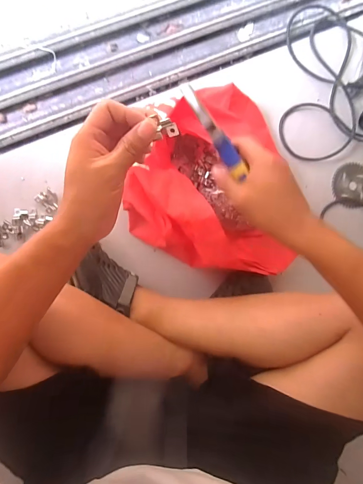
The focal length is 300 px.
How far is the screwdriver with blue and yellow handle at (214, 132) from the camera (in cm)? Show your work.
Opposite edges: (182, 84), (245, 179)
Actual size ≈ 12.6 cm
Size in the image = √((245 - 182)² + (179 - 84)²) = 114 px
Depth = focal length · actual size / size in the image = 300 · 12.6 / 114 = 33.2 cm
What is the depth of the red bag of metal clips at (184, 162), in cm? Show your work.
Opposite edges: (230, 83), (230, 271)
Actual size ≈ 34.3 cm
Size in the image = 271 - 83 = 188 px
Depth = focal length · actual size / size in the image = 300 · 34.3 / 188 = 54.7 cm
